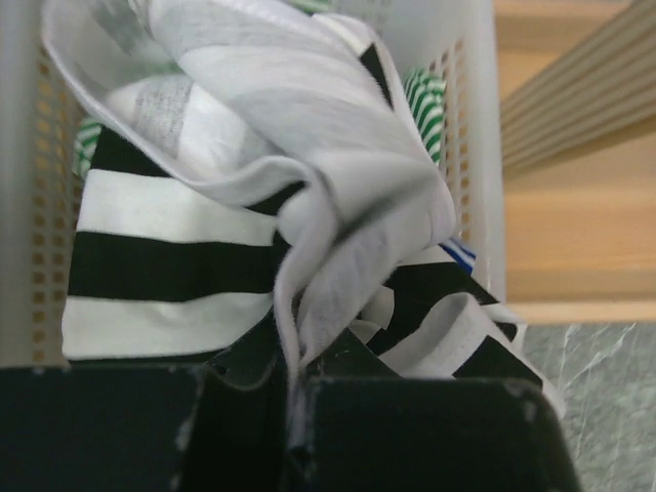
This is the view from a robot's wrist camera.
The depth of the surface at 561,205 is 0.334 m.
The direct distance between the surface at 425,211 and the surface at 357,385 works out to 0.116 m.
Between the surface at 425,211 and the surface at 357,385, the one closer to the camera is the surface at 357,385.
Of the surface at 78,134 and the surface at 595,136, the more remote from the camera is the surface at 78,134.
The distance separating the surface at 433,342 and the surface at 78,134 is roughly 0.231 m.
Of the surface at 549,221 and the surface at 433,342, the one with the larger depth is the surface at 549,221.
